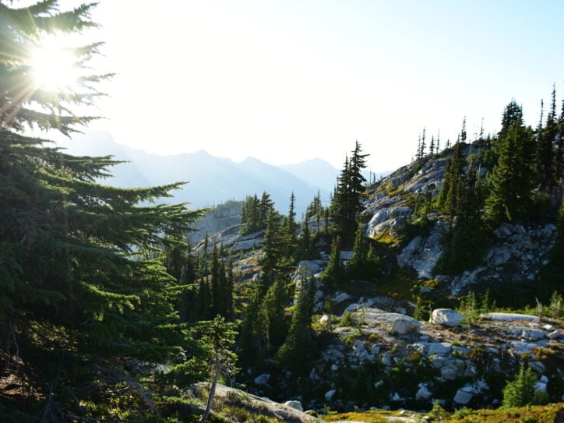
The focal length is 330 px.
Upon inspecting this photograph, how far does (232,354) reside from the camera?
14.8 metres

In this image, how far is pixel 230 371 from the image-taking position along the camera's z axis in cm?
1562

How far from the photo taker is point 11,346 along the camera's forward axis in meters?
7.62

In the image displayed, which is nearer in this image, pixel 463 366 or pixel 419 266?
pixel 463 366

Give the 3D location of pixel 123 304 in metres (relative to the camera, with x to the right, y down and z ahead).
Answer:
(-4.40, 2.58, 9.03)

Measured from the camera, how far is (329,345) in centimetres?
3654

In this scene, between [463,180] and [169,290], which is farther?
[463,180]

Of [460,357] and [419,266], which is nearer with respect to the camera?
[460,357]

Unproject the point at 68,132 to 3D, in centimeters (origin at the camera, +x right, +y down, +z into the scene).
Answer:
(-677, -251, 1039)

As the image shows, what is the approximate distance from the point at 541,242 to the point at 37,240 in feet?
202

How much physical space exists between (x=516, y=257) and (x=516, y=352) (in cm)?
2459

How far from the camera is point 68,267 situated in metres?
7.14

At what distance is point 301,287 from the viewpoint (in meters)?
41.6

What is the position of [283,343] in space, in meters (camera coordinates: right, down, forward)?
(0.23, 16.38, 40.68)

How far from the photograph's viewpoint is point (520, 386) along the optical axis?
76.6 ft

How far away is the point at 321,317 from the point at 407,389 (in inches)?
685

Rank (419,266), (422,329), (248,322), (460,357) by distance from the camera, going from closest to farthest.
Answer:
1. (460,357)
2. (422,329)
3. (248,322)
4. (419,266)

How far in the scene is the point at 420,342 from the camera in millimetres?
33377

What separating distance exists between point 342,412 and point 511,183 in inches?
1809

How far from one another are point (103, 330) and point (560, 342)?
38863 mm

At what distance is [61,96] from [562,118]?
321 feet

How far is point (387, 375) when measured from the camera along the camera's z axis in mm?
30964

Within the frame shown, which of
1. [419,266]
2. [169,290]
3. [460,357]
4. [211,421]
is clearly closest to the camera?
[169,290]
